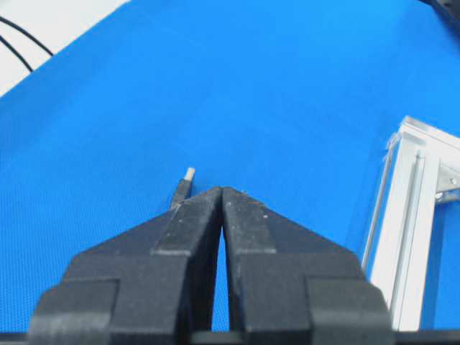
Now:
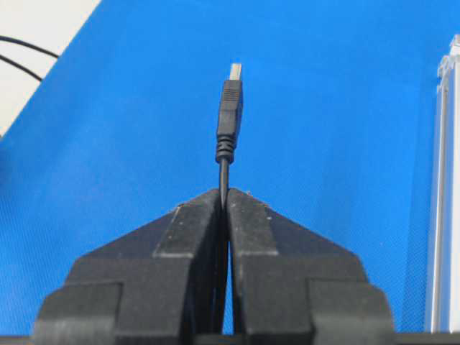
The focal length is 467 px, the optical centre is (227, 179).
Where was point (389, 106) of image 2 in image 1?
[340, 163]
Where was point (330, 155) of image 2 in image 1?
[279, 192]
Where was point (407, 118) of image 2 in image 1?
[352, 177]
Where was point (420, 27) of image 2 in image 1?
[378, 106]
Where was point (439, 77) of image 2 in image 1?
[387, 150]
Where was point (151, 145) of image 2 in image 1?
[120, 147]
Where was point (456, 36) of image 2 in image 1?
[407, 117]
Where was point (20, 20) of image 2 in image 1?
[25, 15]
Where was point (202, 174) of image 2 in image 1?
[161, 182]
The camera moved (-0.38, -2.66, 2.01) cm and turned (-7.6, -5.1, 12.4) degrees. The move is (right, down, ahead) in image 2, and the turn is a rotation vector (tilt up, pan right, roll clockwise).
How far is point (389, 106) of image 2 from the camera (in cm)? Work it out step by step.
Match in image 1: (340, 163)
Lens distortion: small
Corrected for the turn = (340, 163) rotated by (7.6, 5.1, -12.4) degrees = (374, 70)
Parallax in y = 70 - 106 = -36 px
Pixels from centre = 70 - 179 = -109 px
Depth = (focal length × move down - pixels from centre × move ahead) / parallax = (467 × (-2.66) - (-109) × 2.01) / (-36) = (-1242.22 - (-219.09)) / (-36) = -1023.13 / (-36) = 28.4 cm
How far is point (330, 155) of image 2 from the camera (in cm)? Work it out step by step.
Match in image 1: (279, 192)
Lens distortion: small
Corrected for the turn = (279, 192) rotated by (7.6, 5.1, -12.4) degrees = (317, 114)
Parallax in y = 114 - 155 = -41 px
Pixels from centre = 114 - 179 = -65 px
Depth = (focal length × move down - pixels from centre × move ahead) / parallax = (467 × (-2.66) - (-65) × 2.01) / (-41) = (-1242.22 - (-130.65)) / (-41) = -1111.57 / (-41) = 27.1 cm
